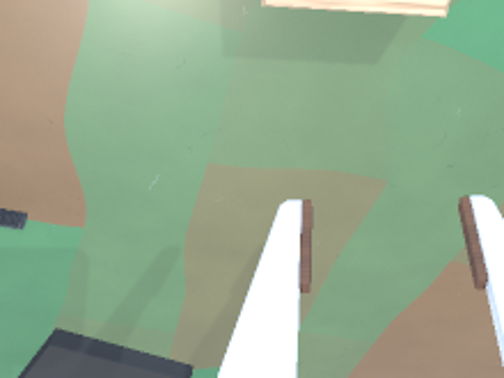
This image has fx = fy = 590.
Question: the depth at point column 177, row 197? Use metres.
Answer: The depth is 0.270m.

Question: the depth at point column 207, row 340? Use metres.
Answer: The depth is 0.369m.

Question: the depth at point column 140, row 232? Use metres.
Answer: The depth is 0.292m.

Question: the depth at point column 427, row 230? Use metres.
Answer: The depth is 0.274m.

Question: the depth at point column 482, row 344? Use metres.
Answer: The depth is 0.355m.

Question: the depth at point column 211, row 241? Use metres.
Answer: The depth is 0.293m.

